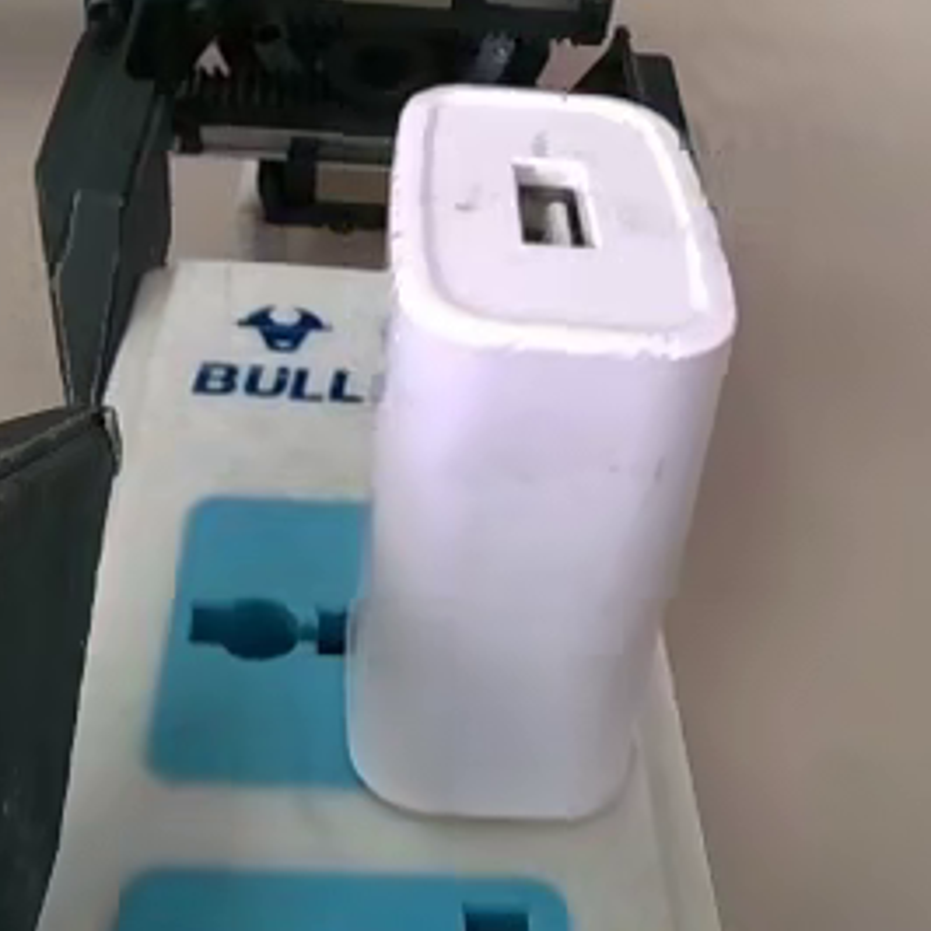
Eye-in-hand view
estimated depth of the white charger at (561, 334) (centimetres): 9.1
true width of the white charger at (561, 334) (centimetres): 2.3
the white charger at (561, 334) major axis length (centimetres): 6.1
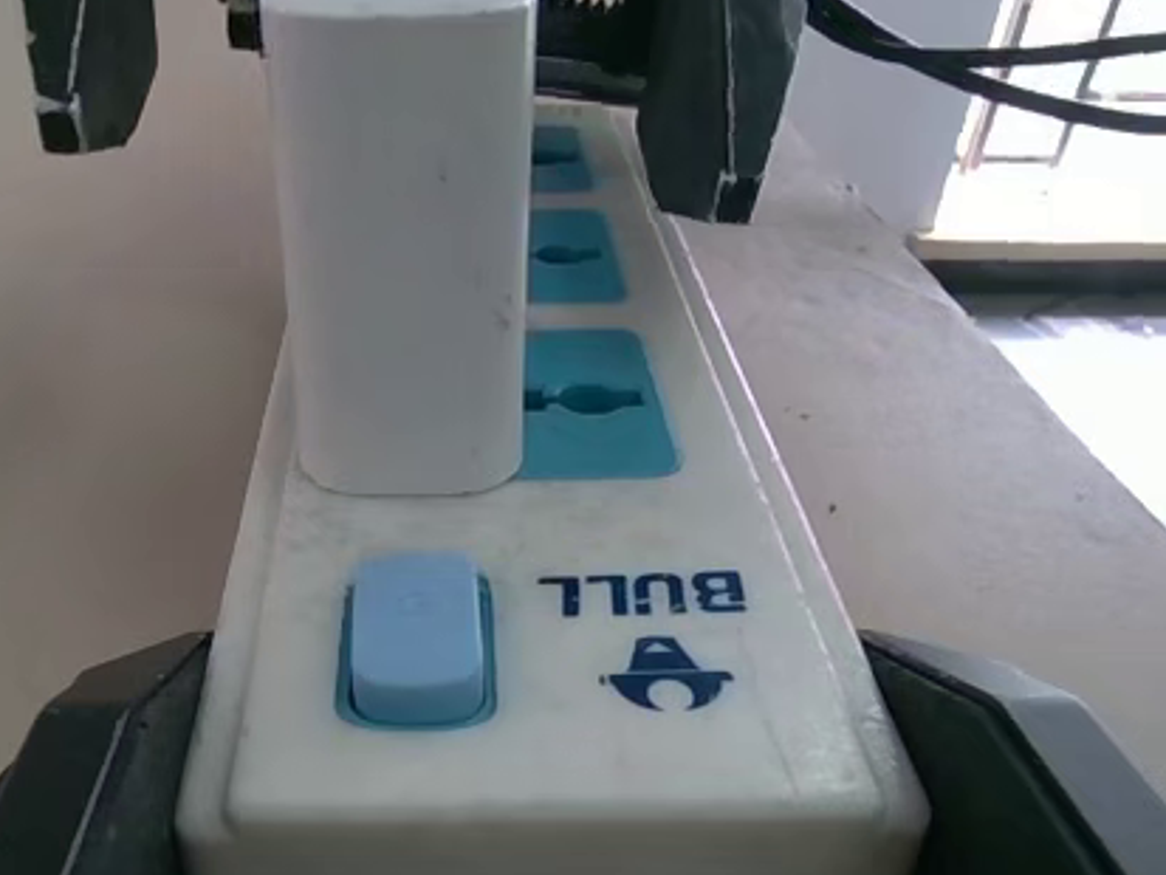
estimated depth of the pale blue switch at (416, 647) (centimetres): 9.0
true width of the pale blue switch at (416, 647) (centimetres): 1.1
